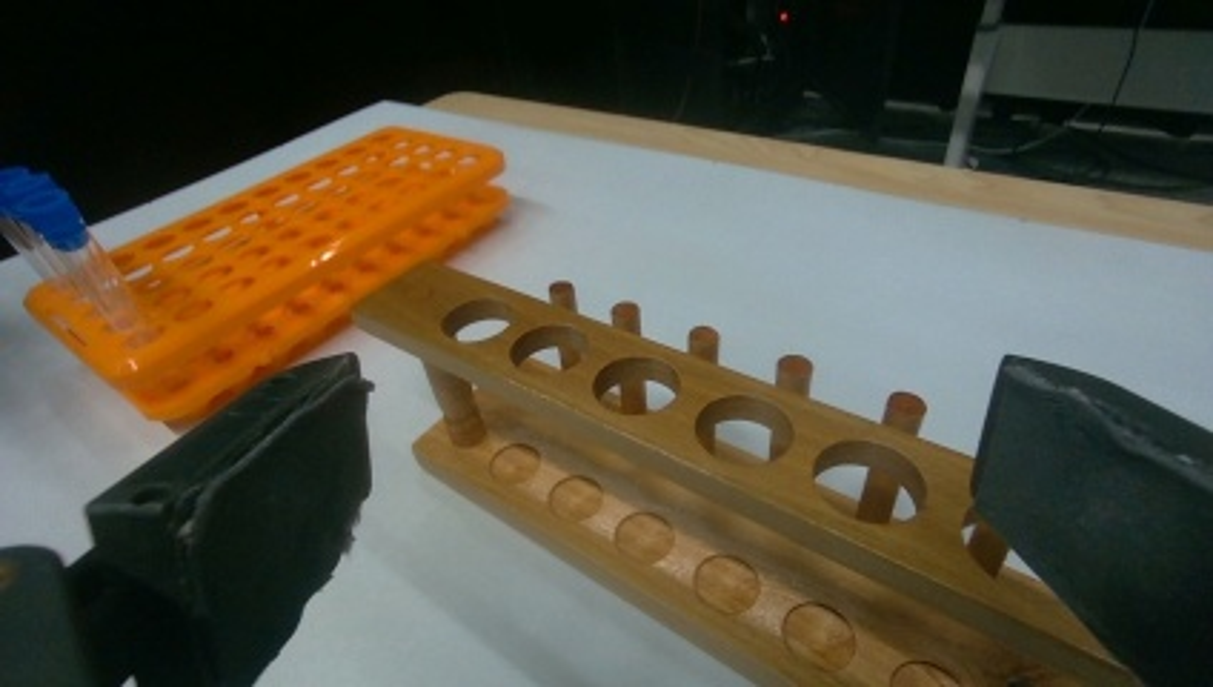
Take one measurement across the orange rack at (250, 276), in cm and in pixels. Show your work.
Physical size ~ 22.4 cm
Edge pixels: (88, 365), (491, 179)
Size in the image = sqrt((491 - 88)**2 + (365 - 179)**2) = 444 px
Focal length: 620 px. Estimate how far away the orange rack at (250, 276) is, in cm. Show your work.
Depth = focal length * physical size / size in the image = 620 * 22.4 / 444 = 31.3 cm
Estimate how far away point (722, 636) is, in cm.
18.2
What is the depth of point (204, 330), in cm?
27.9
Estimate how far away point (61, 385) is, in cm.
33.6
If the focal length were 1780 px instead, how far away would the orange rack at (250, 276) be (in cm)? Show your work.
Depth = focal length * physical size / size in the image = 1780 * 22.4 / 444 = 89.8 cm
